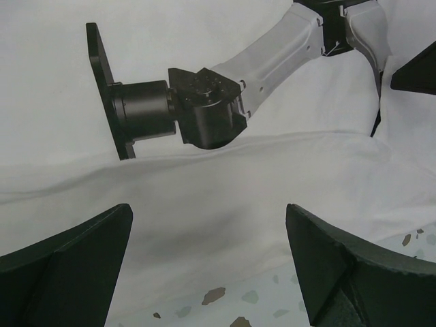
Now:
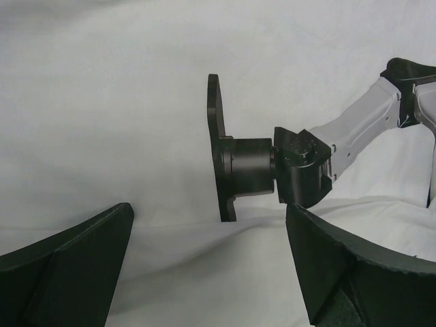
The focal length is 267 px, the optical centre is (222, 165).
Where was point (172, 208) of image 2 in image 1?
hidden
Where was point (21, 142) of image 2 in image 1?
out of view
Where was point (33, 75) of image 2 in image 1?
out of view
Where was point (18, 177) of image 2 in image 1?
out of view
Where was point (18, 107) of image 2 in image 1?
out of view
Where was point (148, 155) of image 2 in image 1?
hidden
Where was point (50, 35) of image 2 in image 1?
out of view
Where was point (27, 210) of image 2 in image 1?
out of view
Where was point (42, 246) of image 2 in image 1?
on the gripper
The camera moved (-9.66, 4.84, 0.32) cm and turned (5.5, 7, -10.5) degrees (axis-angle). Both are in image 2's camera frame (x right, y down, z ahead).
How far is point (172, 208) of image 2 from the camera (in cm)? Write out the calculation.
In image 1: hidden, so can't triangulate
Estimated depth ~ 15.5 cm
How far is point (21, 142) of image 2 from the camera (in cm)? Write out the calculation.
In image 1: out of view, so can't triangulate
Estimated depth ~ 12.9 cm
